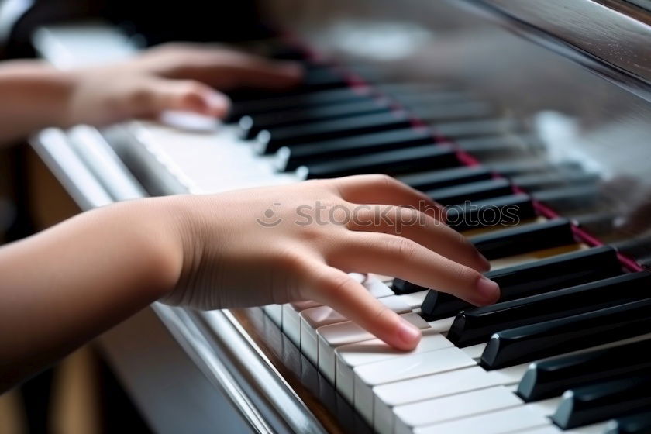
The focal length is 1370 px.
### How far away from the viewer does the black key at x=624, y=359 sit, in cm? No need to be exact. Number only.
54

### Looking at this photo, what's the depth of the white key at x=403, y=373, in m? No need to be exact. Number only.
0.53

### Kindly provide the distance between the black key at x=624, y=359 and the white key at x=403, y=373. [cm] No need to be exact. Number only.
9

